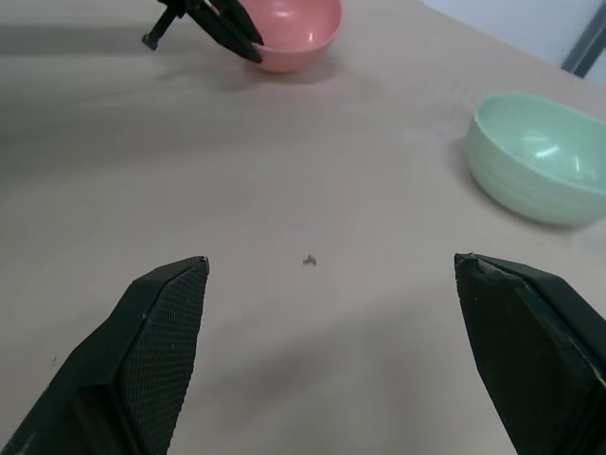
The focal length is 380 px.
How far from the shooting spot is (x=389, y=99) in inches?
16.25

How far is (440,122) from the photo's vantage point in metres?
0.39

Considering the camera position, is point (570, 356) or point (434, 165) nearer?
point (570, 356)

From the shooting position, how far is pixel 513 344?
0.237 feet

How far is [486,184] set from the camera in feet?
0.92

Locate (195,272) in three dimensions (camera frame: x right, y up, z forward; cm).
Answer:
(-2.5, -1.1, 9.3)

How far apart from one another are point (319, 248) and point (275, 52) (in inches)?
8.54

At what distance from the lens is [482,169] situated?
0.28m

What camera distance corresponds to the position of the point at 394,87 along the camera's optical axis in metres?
0.43

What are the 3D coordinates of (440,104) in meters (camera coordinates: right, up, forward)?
(0.164, 0.140, 0.426)

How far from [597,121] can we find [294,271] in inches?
11.68

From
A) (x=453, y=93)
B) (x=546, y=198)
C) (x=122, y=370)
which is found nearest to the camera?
(x=122, y=370)

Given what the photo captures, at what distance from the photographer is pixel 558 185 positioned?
0.791 ft

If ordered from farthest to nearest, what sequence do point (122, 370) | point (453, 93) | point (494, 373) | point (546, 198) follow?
point (453, 93), point (546, 198), point (494, 373), point (122, 370)

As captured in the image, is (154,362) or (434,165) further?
(434,165)

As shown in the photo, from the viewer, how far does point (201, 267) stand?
0.320ft

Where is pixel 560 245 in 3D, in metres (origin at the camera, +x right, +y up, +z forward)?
(0.201, -0.014, 0.284)

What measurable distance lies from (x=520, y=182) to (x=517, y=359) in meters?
0.22

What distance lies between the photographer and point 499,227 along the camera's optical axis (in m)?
0.29

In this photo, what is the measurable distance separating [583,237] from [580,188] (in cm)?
8.1

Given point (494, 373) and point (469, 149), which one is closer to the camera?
point (494, 373)

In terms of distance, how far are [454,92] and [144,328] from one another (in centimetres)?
49.0

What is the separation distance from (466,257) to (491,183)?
0.21 meters
